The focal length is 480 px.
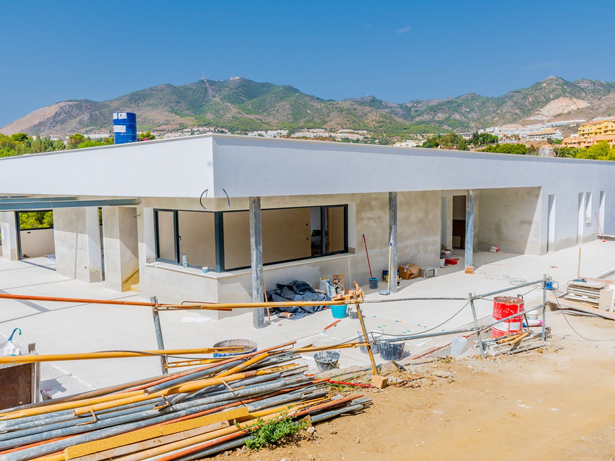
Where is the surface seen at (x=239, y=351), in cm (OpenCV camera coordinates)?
(-96, 172, 688)

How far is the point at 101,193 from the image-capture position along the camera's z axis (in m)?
12.4

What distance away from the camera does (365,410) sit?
18.5ft

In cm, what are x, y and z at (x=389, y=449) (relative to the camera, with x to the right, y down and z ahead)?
(82, 217, 475)

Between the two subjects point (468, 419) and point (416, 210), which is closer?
point (468, 419)

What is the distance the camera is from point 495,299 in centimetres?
962

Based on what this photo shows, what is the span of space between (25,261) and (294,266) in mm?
13954

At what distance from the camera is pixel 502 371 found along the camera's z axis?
7354mm

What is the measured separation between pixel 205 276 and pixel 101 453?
7345 mm

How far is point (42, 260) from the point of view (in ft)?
68.5

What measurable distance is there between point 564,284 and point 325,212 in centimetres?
764

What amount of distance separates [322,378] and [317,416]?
99cm

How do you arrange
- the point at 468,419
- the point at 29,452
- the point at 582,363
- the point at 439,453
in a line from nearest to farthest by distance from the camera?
the point at 29,452
the point at 439,453
the point at 468,419
the point at 582,363

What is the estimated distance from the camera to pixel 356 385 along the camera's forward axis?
20.5ft

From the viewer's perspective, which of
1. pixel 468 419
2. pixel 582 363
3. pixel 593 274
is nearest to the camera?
pixel 468 419

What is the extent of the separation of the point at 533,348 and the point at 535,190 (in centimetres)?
1319

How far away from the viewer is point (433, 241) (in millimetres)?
17056

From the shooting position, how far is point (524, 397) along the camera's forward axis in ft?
20.6

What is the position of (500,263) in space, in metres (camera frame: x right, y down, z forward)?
(7.48, 1.28, 18.42)

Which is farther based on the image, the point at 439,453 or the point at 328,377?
the point at 328,377

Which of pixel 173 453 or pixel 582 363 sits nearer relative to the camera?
pixel 173 453

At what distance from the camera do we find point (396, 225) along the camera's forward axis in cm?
1355

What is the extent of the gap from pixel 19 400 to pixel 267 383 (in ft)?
8.73
